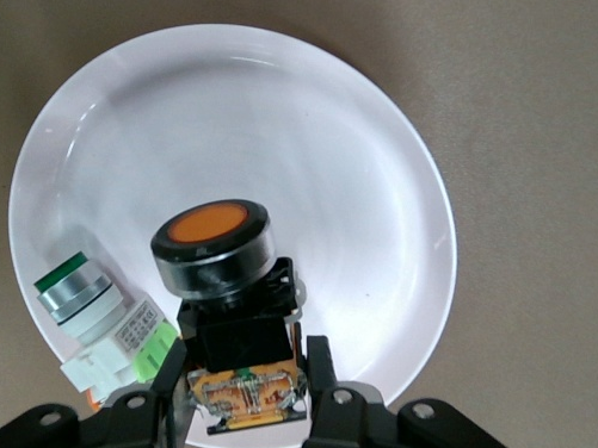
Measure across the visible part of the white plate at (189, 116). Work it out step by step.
True size ≈ 17.6 cm
Edge pixels: (14, 175), (453, 232)
Size in pixels = sqrt((453 - 14)^2 + (232 - 175)^2) = 443 px
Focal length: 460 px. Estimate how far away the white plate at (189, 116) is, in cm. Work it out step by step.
Distance = focal length * true size / size in pixels = 460 * 17.6 / 443 = 18.3 cm
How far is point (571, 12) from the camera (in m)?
0.164
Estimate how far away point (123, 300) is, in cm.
20.8
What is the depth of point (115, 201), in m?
0.204
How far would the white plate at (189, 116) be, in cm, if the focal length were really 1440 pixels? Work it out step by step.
Distance = focal length * true size / size in pixels = 1440 * 17.6 / 443 = 57.2 cm
